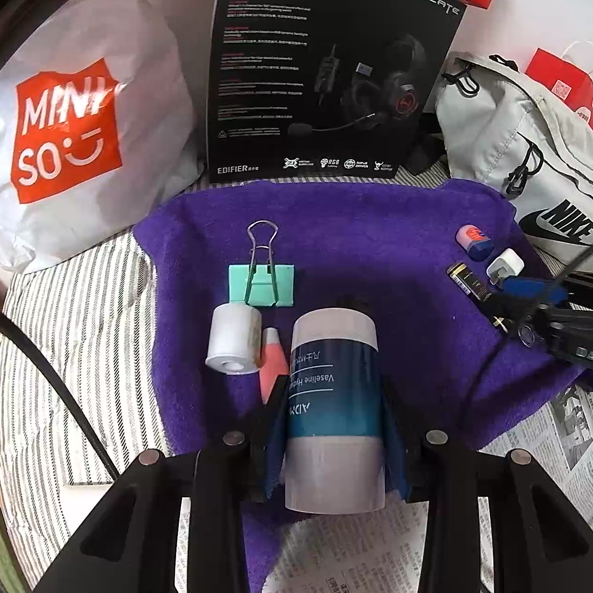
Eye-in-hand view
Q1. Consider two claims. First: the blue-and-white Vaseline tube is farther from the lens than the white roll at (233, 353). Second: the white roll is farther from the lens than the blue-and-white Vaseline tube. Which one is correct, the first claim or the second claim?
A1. the second claim

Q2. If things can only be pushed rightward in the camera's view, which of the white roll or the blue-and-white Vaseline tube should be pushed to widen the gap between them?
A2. the blue-and-white Vaseline tube

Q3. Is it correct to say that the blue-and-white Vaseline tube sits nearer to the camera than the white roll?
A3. yes

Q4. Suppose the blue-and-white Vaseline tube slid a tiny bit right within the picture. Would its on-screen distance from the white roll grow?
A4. yes

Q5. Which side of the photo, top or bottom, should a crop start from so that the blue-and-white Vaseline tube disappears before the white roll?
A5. bottom

